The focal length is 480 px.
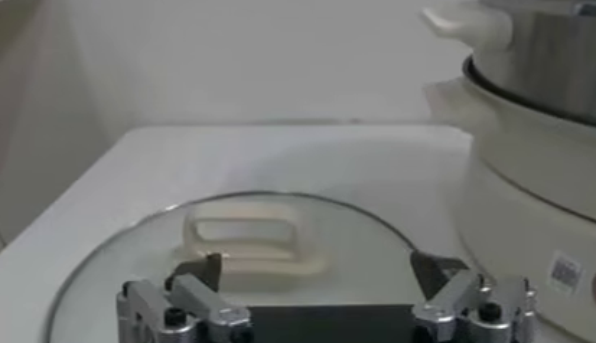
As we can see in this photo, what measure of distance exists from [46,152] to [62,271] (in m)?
0.40

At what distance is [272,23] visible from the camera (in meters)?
0.63

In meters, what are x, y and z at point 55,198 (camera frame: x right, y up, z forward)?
(-0.390, -0.042, 0.756)

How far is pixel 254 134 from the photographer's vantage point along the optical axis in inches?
25.76

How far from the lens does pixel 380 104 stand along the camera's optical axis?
2.191 ft

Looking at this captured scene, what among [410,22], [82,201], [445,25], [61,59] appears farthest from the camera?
[61,59]

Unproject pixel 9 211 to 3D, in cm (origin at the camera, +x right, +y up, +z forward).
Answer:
(-47.7, -6.5, 77.5)

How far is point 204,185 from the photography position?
0.53 meters

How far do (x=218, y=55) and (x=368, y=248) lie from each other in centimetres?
37.5

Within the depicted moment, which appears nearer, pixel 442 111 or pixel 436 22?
pixel 436 22

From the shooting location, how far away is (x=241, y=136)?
650 mm

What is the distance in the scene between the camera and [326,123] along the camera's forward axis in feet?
2.24

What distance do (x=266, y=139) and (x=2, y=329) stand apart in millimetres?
379

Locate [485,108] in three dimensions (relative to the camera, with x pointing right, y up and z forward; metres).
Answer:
(0.124, 0.042, 0.313)

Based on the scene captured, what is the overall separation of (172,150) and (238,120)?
0.12 meters

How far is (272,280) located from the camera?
1.217 ft

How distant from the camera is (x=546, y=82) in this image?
0.885 ft

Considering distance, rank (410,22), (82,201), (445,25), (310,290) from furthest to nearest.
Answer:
(410,22)
(82,201)
(310,290)
(445,25)

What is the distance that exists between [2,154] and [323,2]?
1.799ft

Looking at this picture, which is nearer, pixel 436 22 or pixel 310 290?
pixel 436 22

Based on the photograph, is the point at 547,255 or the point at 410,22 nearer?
the point at 547,255

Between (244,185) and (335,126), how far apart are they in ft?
0.68

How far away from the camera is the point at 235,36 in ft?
2.10
